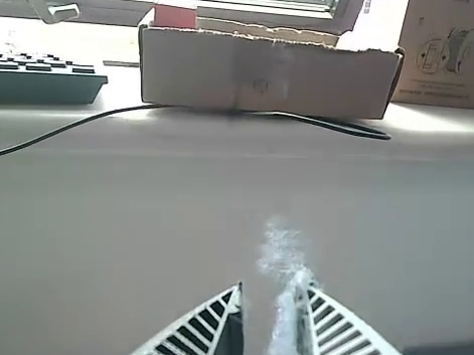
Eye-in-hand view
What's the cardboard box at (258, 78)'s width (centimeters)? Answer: 4.9 cm
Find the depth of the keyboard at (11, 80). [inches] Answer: 11.4 in
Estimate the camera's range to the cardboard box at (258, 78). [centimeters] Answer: 31.1 cm
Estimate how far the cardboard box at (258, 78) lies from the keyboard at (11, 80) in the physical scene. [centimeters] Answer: 15.9 cm
